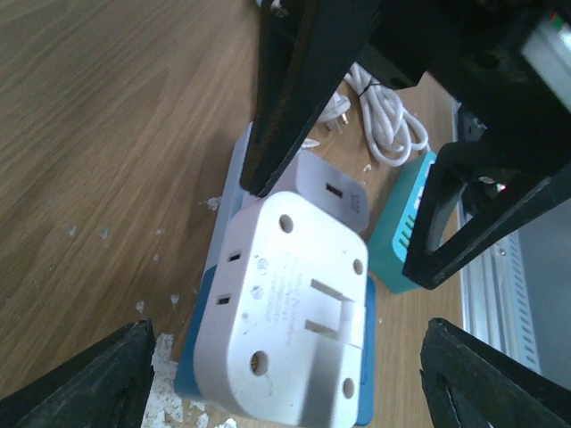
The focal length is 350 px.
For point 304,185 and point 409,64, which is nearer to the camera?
point 409,64

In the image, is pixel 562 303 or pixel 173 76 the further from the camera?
pixel 562 303

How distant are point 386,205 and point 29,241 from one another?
0.893ft

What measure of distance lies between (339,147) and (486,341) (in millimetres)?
239

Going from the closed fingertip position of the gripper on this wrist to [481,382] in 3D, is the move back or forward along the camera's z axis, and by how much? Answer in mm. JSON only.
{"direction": "back", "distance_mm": 30}

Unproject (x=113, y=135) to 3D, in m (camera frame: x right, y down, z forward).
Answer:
(-0.101, -0.049, 0.206)

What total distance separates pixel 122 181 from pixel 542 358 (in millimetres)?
458

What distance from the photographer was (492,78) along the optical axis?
11.7 cm

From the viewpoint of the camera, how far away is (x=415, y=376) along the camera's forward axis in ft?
0.88

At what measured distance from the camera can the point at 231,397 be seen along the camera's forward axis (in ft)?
0.26

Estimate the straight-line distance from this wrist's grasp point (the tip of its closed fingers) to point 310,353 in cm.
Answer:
0.8

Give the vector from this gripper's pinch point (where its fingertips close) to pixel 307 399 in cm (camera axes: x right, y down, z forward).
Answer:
(0.5, 1.5, -0.1)

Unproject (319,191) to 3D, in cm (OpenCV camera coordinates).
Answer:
(1.7, -1.3, 16.9)

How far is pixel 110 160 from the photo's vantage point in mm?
199

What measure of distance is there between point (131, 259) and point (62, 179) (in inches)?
2.15

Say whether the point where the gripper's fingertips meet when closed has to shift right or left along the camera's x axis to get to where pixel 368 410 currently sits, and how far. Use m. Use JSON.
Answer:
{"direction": "right", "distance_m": 0.030}

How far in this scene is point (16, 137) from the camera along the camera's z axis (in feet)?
0.58

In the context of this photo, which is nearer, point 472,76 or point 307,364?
point 307,364

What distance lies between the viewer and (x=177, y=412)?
0.17 meters

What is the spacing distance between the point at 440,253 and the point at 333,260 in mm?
57

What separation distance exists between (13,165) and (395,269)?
251 mm

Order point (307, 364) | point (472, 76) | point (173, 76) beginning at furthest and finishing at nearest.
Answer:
point (173, 76) > point (472, 76) > point (307, 364)

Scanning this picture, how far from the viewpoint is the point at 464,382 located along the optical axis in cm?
7.2

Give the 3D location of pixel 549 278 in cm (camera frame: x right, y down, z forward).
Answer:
(36.9, 8.5, 48.2)

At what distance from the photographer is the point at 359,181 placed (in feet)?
1.06

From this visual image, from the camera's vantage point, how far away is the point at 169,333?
0.18 meters

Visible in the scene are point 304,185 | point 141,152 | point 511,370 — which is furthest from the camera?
point 141,152
